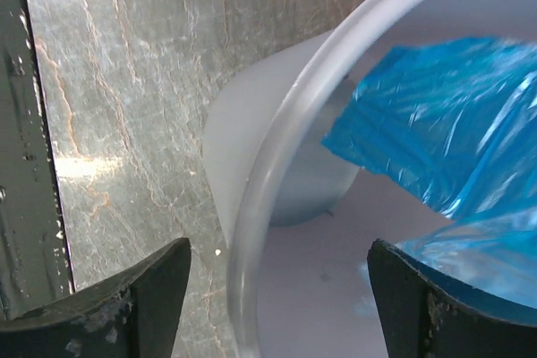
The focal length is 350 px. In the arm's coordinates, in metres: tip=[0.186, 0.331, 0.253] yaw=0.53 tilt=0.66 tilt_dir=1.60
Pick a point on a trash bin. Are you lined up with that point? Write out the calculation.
Trash bin: at (313, 355)
Where the gripper would land if lowered straight down: (197, 154)
Offset right in the picture ≈ 0.031 m
Offset up in the picture ≈ -0.086 m
Picture right, in the arm's axes = (cos(yaw), sin(yaw)) = (cos(0.53), sin(0.53)) = (0.863, 0.506)
Picture up, in the arm's axes = (-sin(yaw), cos(yaw)) = (-0.506, 0.863)
Move = offset right × picture right + offset up × picture up = 0.031 × (0.863, 0.506) + (-0.086) × (-0.506, 0.863) = (0.070, -0.059) m
Goal = tip + move = (0.186, 0.331) + (0.070, -0.059) = (0.256, 0.272) m
Length of the move = √(0.070² + (-0.059)²) = 0.092 m
Lined up (within 0.02 m)? 0.092 ≥ 0.02, so no
